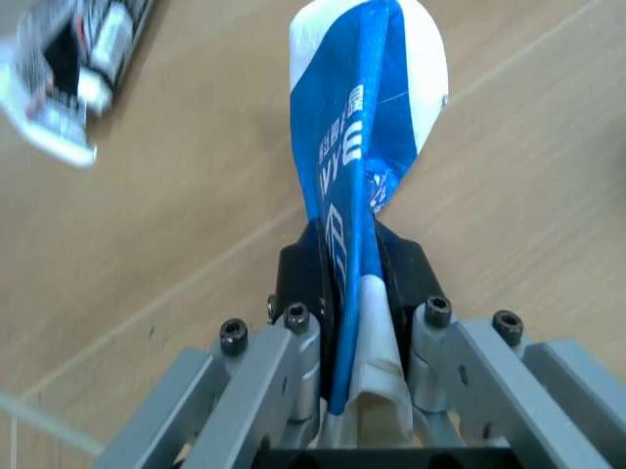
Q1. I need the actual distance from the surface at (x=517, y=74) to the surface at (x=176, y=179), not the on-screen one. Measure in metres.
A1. roughly 0.220 m

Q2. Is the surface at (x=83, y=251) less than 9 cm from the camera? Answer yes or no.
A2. no

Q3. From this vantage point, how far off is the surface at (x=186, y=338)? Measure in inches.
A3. Estimated at 6.2 in.

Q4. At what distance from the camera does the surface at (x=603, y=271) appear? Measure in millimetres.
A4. I'd say 144 mm.

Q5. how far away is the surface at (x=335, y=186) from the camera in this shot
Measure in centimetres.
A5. Around 11.5 cm.

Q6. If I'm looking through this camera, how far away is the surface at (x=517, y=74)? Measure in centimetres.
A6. It's about 19.7 cm away.

